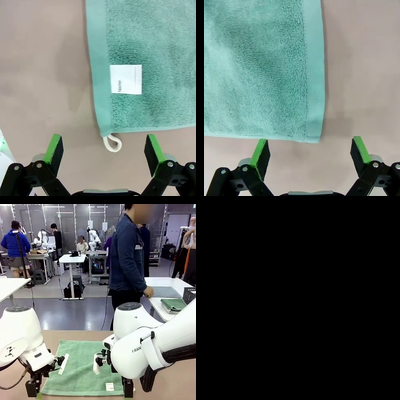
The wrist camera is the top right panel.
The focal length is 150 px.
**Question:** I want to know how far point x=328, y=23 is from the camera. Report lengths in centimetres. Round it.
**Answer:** 13 cm

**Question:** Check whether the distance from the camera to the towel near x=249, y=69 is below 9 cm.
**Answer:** No

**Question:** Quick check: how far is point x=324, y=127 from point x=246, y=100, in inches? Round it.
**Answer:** 4 in

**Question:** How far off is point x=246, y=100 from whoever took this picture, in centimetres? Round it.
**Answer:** 16 cm

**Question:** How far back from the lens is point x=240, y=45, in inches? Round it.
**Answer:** 6 in

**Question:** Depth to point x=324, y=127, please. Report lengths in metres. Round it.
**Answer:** 0.16 m

